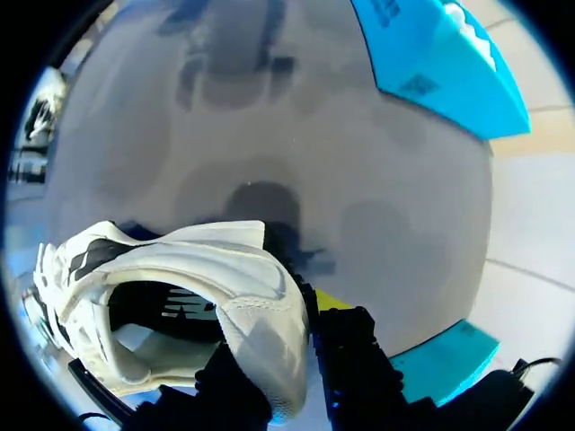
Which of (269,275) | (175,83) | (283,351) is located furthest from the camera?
(175,83)

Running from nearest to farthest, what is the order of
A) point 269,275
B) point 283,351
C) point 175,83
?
point 283,351 < point 269,275 < point 175,83

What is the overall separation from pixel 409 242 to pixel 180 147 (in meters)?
0.28

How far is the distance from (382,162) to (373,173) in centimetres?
1.9

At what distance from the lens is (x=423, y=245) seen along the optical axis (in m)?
0.22

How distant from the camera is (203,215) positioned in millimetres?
166

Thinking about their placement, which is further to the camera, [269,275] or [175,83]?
[175,83]

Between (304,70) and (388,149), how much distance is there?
0.436 feet

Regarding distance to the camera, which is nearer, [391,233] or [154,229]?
[154,229]

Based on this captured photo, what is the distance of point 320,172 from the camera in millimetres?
180

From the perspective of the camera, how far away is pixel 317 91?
169 mm

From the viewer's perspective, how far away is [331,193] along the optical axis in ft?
0.61

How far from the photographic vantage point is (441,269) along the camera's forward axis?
23.3 cm

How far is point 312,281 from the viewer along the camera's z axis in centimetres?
19.4

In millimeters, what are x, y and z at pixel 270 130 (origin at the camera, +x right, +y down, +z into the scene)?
(-28, -87, 167)

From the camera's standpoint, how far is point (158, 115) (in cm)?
14.0

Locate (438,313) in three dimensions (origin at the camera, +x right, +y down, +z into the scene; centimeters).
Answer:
(25.8, 17.3, 25.0)

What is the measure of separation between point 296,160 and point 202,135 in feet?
0.32

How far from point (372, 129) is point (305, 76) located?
96 millimetres

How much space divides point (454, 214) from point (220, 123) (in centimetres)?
33.8

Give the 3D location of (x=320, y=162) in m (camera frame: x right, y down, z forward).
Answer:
(0.020, -0.058, 0.179)

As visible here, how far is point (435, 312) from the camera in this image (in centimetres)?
24.7

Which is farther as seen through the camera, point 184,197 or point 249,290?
point 184,197
